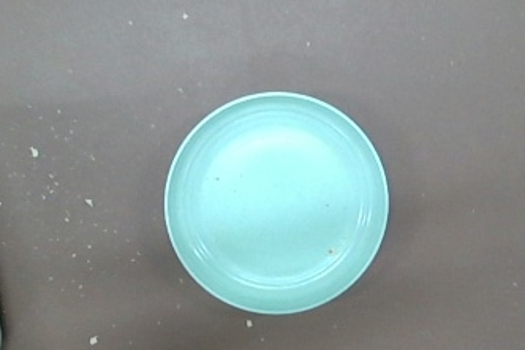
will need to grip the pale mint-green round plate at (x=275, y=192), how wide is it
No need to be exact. 20 centimeters.
